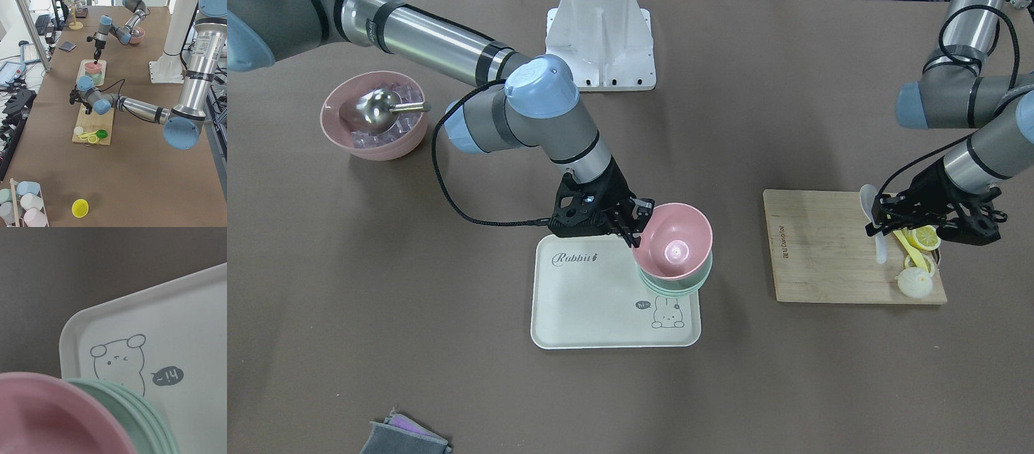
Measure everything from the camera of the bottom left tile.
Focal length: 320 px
Is the bowl at (21, 448) less than 0.1 meters out from the lens? Reply YES or NO. NO.
Checking: how far is point (54, 254) from my camera right now in m? A rough figure will do. Maybe 0.37 meters.
what depth is point (128, 260) at
I need it in m. A rough figure will do. The depth is 0.32 meters.
